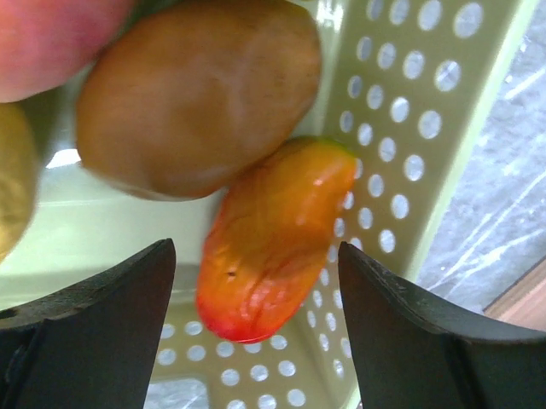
Q1. Give me the range from the camera to the surface at (323,48). I need it in inches. Reply in plain English.
A1. About 6.2 inches.

Q2. The surface at (429,261) closer than 20 inches to the lens? Answer yes or no.
A2. yes

Q3. The surface at (339,151) closer than 4.3 inches to the lens? Answer yes or no.
A3. no

Q4. Depth reading at the surface at (246,62) (inches)? Reply in plain English.
A4. Around 3.9 inches.

Q5. How far back from the lens is the surface at (89,40) (inches)? Reply in plain English.
A5. Close to 3.5 inches.

Q6. What is the true 3D distance from the surface at (246,62) to the surface at (429,261) (inches)? Reply in plain English.
A6. It's about 8.6 inches.

Q7. Give an estimate of the distance between the surface at (323,48) and the surface at (339,151). I need it in inches. Reply in plain English.
A7. About 2.0 inches, straight-line.

